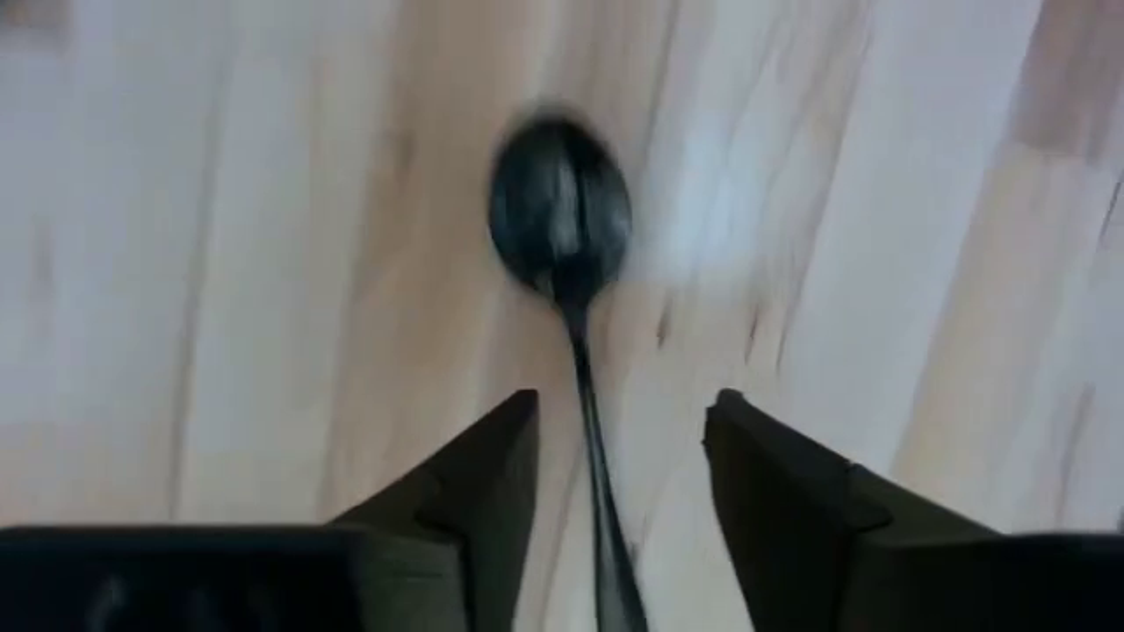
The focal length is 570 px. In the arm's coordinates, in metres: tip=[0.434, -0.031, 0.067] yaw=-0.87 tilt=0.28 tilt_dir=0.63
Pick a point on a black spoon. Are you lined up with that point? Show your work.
Black spoon: pixel (559, 216)
Where the gripper would land: (599, 364)
Offset right in the picture ≈ -0.012 m
Offset up in the picture ≈ 0.042 m
Picture right, in the arm's axes = (cos(yaw), sin(yaw)) = (cos(-0.87), sin(-0.87)) = (0.645, -0.764)
Picture up, in the arm's axes = (-sin(yaw), cos(yaw)) = (0.764, 0.645)
Move = offset right × picture right + offset up × picture up = -0.012 × (0.645, -0.764) + 0.042 × (0.764, 0.645) = (0.024, 0.036) m
New position = tip + move = (0.434, -0.031) + (0.024, 0.036) = (0.458, 0.005) m
Distance to move = √(0.024² + 0.036²) = 0.043 m
Lined up (within 0.02 m)? 0.043 ≥ 0.02, so no
